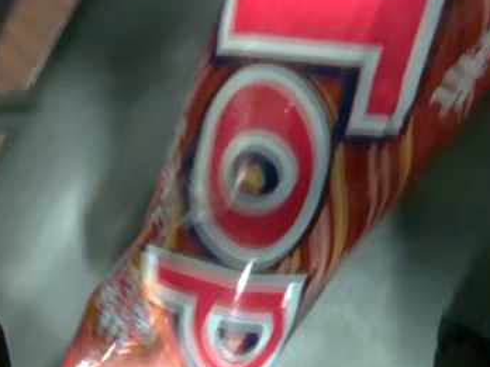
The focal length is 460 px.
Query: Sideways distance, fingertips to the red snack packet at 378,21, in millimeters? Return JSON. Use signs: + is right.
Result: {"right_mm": 24}
